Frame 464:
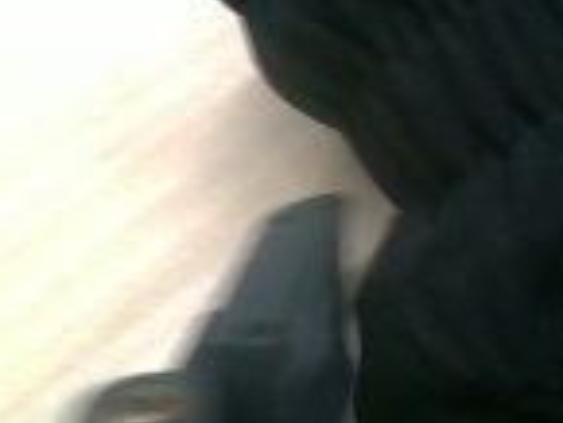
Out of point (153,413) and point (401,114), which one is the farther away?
point (401,114)
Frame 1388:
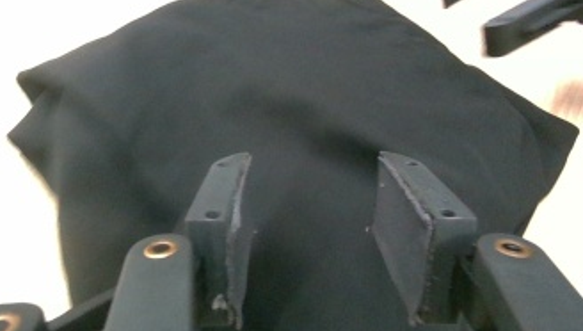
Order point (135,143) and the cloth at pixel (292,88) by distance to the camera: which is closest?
point (135,143)
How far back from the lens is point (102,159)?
~0.19m
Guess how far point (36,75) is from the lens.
~0.22m
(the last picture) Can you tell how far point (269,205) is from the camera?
~0.20m
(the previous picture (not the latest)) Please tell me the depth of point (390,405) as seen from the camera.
~0.10m
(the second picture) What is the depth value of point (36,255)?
~0.17m
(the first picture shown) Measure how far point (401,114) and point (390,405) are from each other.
~0.04m
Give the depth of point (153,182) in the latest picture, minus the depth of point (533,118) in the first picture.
0.09m
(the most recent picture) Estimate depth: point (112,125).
~0.20m
